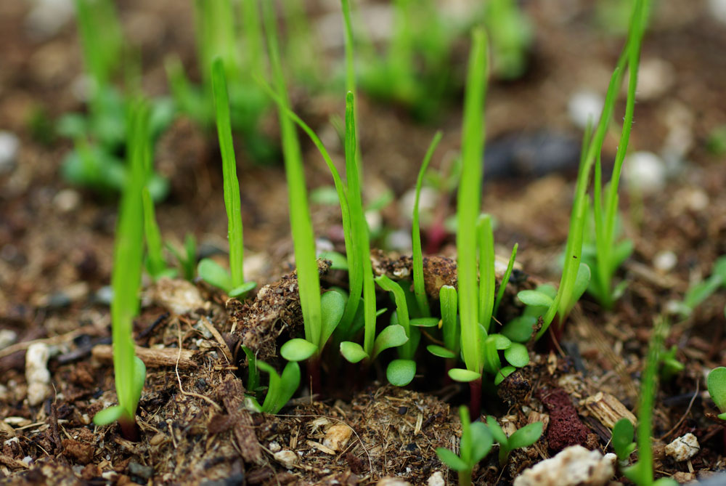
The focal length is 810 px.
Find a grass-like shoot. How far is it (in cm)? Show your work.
Position in the image: (128, 291)
Edges: (122, 434), (139, 102)
Size in pixels = sqrt((139 - 122)^2 + (434 - 102)^2) = 332 px
True size: about 4.2 cm
Distance from the camera = focal length * true size / size in pixels = 810 * 4.2 / 332 = 10.2 cm
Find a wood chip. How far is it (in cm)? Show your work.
Position in the image: (151, 356)
Edges: (91, 351), (196, 363)
Size in pixels = sqrt((196 - 91)^2 + (363 - 351)^2) = 106 px
True size: about 1.7 cm
Distance from the camera = focal length * true size / size in pixels = 810 * 1.7 / 106 = 13.0 cm
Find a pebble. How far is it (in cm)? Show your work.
Position in the image: (37, 373)
Edges: (37, 405), (38, 343)
Size in pixels = sqrt((38 - 37)^2 + (405 - 343)^2) = 62 px
True size: about 1.0 cm
Distance from the camera = focal length * true size / size in pixels = 810 * 1.0 / 62 = 13.1 cm
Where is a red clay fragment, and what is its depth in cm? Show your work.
Position in the image: (565, 421)
Edges: (545, 389), (588, 448)
Size in pixels = sqrt((588 - 545)^2 + (448 - 389)^2) = 73 px
True size: about 1.1 cm
Distance from the camera = focal length * true size / size in pixels = 810 * 1.1 / 73 = 12.2 cm
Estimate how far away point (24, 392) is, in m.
0.136
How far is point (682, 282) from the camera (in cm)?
15.7
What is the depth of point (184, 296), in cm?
13.8
